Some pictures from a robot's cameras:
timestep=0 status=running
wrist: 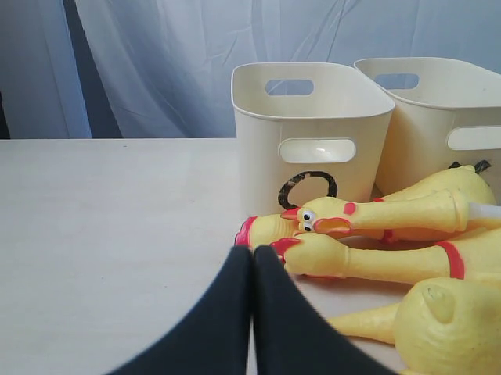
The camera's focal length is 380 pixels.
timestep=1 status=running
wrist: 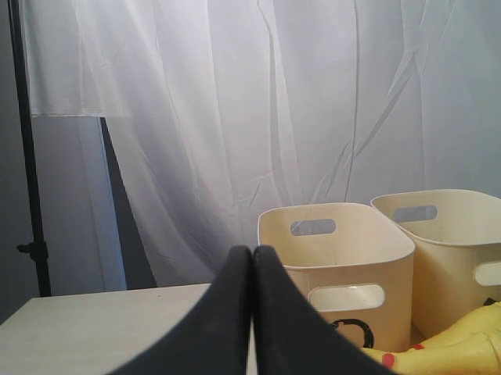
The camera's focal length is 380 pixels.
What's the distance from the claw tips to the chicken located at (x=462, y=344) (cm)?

35.7

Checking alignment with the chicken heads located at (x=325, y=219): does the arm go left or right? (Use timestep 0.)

right

